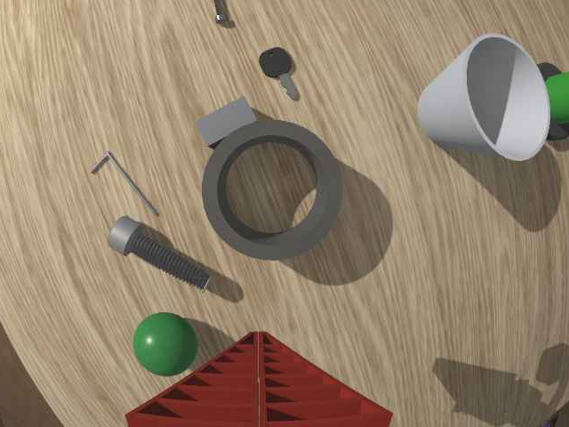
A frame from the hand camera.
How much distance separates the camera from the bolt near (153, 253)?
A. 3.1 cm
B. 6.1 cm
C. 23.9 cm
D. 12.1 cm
C

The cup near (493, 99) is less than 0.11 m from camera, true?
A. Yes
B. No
B

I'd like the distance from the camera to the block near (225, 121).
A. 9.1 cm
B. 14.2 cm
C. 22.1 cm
C

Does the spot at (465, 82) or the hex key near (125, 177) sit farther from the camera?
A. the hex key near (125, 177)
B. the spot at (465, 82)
A

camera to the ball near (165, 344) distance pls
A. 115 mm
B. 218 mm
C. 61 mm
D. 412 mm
B

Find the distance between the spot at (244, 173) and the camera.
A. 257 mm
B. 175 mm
A

